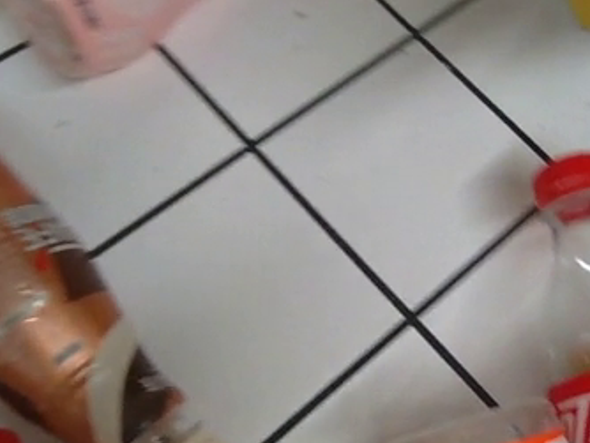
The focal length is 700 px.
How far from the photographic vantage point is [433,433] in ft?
0.783

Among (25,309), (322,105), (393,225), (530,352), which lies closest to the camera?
(25,309)

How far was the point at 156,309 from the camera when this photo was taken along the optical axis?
0.272m

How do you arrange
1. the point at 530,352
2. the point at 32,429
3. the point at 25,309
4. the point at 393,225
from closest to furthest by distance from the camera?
the point at 25,309, the point at 32,429, the point at 530,352, the point at 393,225

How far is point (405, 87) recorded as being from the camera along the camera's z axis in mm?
320

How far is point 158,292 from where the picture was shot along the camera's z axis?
275 mm

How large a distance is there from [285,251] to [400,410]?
0.077 m

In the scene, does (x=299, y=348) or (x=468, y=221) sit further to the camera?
(x=468, y=221)

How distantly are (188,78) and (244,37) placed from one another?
0.034 metres

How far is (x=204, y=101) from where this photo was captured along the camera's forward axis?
0.312 m

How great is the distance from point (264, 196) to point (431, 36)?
0.385 ft

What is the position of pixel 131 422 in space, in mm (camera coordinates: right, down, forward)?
(-50, 62, 219)

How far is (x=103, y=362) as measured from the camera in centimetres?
22.3

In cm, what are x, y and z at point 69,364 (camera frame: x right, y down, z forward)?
(-6.8, 4.4, 21.9)

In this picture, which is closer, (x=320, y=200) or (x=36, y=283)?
(x=36, y=283)

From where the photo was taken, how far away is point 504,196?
11.75 inches

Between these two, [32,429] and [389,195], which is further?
[389,195]

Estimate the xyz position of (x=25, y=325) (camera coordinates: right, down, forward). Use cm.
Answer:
(-8.1, 3.2, 21.8)

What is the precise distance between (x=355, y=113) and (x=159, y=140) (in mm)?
85

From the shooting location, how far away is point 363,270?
28.2 cm

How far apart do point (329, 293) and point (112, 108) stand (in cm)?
12.3

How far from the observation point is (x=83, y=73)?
296 millimetres

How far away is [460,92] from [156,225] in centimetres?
14.9
